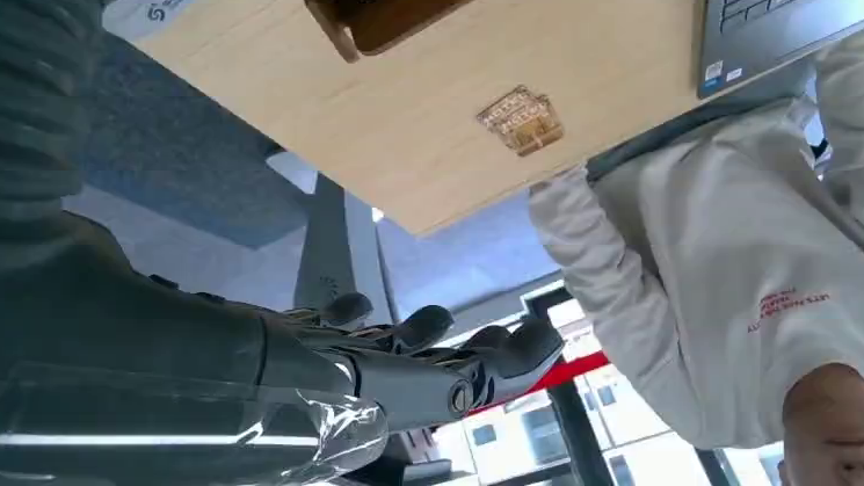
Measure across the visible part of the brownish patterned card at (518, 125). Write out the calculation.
Physical size ~ 6.1 cm
Edges: (500, 138), (550, 104)
Size in the image = sqrt((550 - 500)**2 + (138 - 104)**2) = 60 px
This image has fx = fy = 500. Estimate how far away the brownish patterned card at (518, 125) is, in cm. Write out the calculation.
Depth = focal length * physical size / size in the image = 500 * 6.1 / 60 = 50.8 cm
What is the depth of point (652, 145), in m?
0.910
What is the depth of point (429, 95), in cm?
44.8
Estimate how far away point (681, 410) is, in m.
0.838
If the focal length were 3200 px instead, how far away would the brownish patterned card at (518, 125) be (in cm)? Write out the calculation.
Depth = focal length * physical size / size in the image = 3200 * 6.1 / 60 = 325.3 cm
